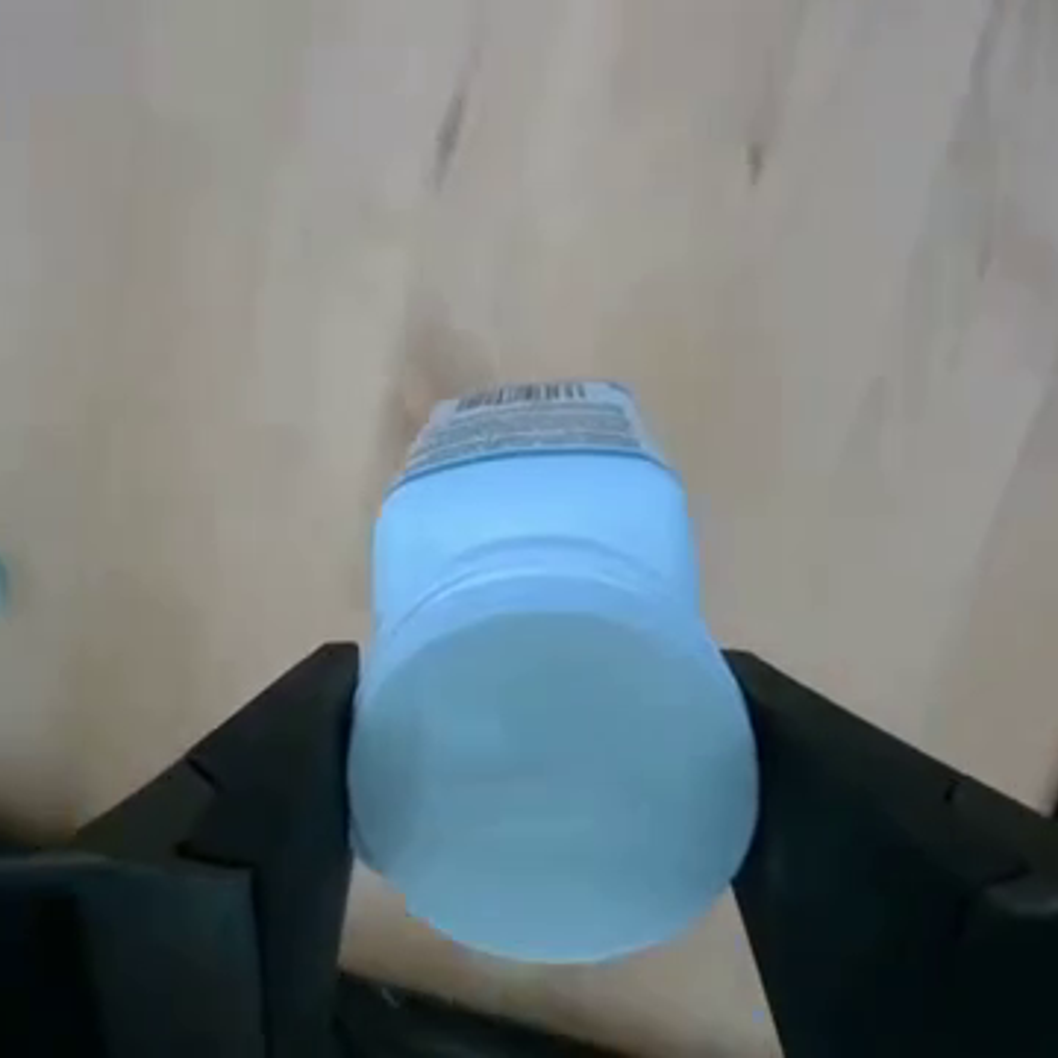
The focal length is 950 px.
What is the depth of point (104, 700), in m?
0.34
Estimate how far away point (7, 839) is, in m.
0.36
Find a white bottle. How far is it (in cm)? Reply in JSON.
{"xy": [553, 765], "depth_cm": 8.6}
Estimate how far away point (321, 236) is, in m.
0.29
